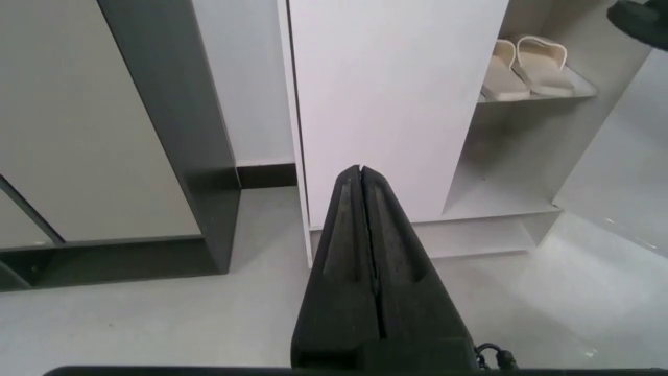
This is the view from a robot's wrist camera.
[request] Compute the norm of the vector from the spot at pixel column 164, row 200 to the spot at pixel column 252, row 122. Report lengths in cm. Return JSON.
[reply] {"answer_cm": 32.4}
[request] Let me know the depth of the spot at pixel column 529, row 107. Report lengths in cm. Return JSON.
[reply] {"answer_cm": 76.0}
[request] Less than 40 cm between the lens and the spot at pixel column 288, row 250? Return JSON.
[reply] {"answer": false}
